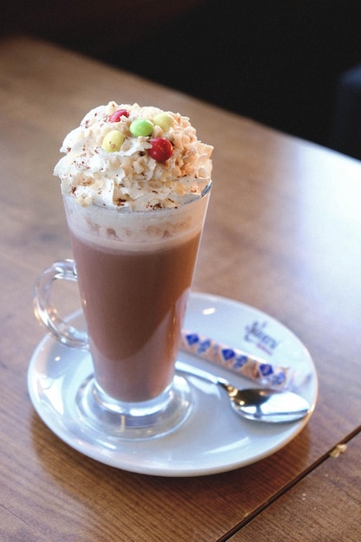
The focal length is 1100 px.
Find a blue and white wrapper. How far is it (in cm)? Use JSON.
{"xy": [236, 360], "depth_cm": 67.7}
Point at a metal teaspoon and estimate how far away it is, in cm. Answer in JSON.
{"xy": [255, 399], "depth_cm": 64.8}
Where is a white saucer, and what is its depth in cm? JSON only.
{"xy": [209, 408], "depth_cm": 65.1}
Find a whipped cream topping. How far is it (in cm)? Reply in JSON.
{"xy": [132, 162], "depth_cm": 56.9}
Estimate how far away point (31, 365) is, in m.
0.667
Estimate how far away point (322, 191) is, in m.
0.891
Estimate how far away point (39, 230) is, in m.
0.820
